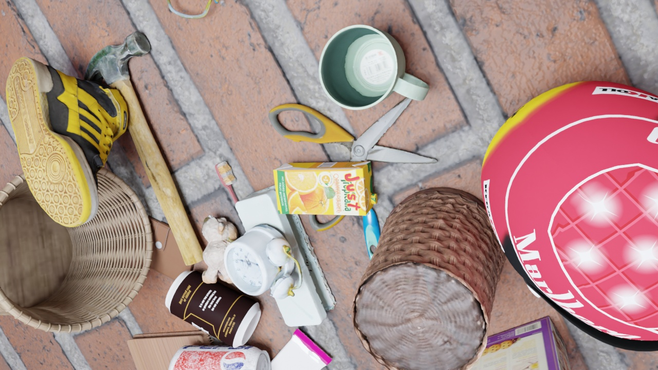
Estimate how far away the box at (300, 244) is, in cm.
65.3
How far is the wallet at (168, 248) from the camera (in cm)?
74.2
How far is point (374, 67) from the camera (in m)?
0.475
